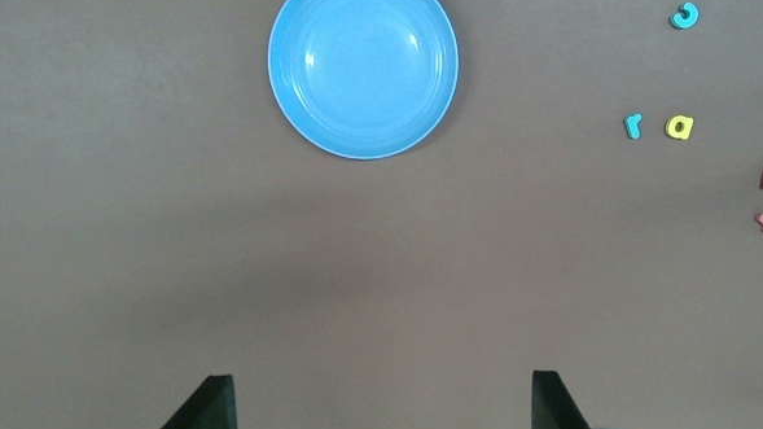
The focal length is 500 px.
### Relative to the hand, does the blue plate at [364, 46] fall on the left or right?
left

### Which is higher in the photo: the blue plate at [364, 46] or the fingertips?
the blue plate at [364, 46]

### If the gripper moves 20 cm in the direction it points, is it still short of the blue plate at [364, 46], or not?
yes

